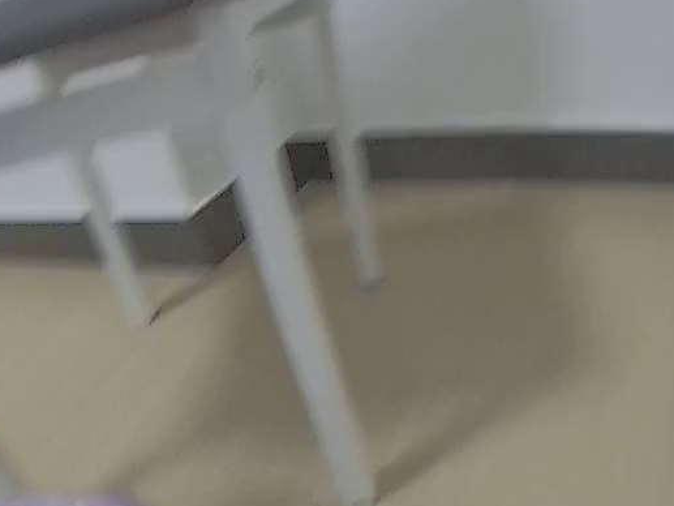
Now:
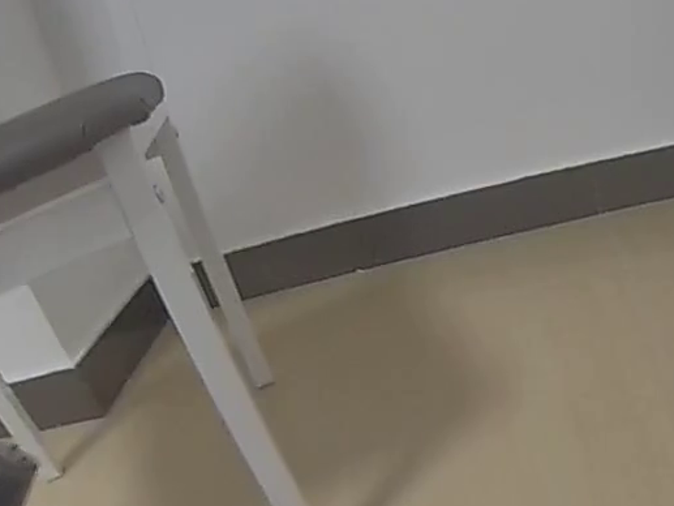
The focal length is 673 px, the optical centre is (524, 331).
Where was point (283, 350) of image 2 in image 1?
[399, 249]
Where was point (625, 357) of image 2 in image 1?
out of view
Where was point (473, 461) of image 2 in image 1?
[551, 432]
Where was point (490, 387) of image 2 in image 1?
[596, 354]
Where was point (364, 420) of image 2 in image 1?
[455, 349]
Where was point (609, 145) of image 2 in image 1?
out of view
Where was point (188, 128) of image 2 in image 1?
out of view
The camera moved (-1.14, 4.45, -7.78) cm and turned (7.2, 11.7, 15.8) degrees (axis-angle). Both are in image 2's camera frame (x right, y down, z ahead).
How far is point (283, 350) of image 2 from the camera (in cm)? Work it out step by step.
In image 1: (399, 249)
Lens distortion: too large to triangulate
Depth ≈ 94.5 cm
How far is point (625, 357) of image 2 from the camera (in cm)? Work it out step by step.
In image 1: out of view, so can't triangulate
Depth ≈ 76.6 cm
